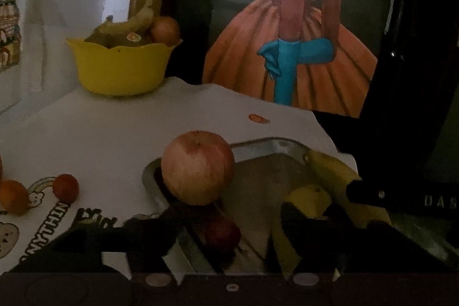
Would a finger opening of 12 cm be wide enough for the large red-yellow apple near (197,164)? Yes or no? yes
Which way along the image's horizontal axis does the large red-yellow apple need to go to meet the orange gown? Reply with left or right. right
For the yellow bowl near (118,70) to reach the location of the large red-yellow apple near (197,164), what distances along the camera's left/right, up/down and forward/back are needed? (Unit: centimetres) right 15.3, down 13.3 and back 17.0
